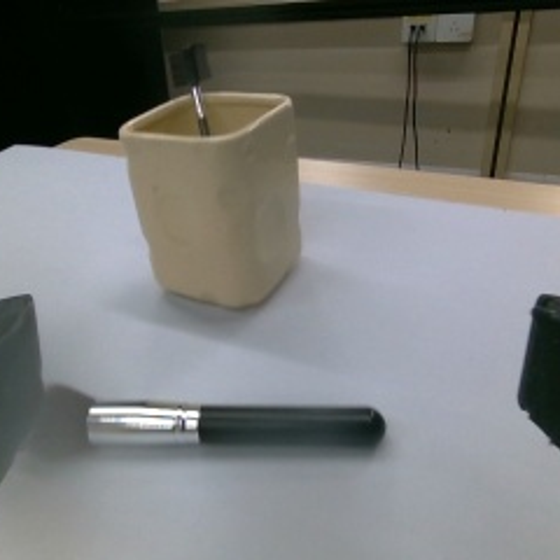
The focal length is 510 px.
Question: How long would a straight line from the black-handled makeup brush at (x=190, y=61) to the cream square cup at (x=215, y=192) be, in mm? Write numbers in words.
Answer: one hundred eleven millimetres

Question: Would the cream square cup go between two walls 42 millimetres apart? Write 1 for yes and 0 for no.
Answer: 0

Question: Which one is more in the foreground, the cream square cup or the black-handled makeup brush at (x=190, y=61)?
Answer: the cream square cup

